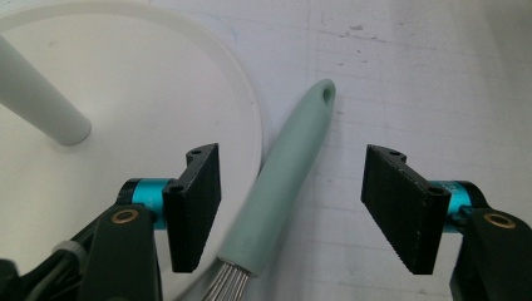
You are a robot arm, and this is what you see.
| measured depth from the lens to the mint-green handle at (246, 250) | 11.7 cm |
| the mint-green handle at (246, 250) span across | 2.1 cm |
